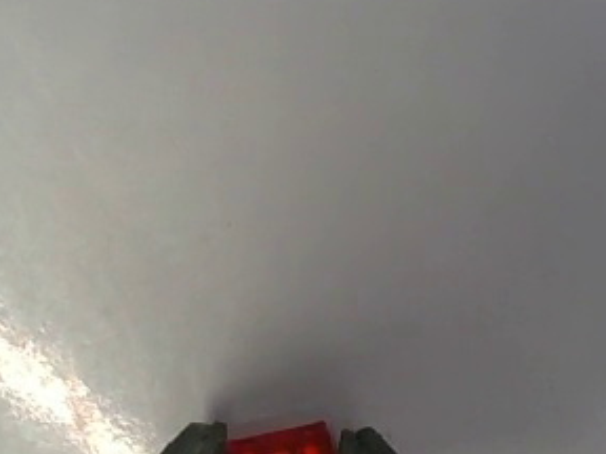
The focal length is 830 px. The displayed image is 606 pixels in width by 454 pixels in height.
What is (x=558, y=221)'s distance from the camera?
0.460 feet

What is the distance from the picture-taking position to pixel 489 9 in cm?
13.3

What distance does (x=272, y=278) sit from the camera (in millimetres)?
142

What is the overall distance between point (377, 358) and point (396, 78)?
0.048m

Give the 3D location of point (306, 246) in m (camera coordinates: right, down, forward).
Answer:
(0.000, 0.004, 0.141)

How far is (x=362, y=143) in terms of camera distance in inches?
5.40

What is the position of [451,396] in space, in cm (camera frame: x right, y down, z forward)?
(2.7, 3.1, 14.7)

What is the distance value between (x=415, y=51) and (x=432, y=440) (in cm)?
6.8

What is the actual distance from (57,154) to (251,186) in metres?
0.032

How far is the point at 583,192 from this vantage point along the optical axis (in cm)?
13.9

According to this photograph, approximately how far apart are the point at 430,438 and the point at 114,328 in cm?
6.1

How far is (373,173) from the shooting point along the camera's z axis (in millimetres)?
138

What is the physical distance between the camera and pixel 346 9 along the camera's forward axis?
133 mm

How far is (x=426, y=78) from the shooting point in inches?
5.31

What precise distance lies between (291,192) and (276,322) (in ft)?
0.075

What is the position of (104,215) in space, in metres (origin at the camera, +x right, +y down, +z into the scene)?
(-0.033, -0.002, 0.139)

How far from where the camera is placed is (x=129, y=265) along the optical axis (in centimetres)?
14.1

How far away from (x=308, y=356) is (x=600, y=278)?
5.2cm
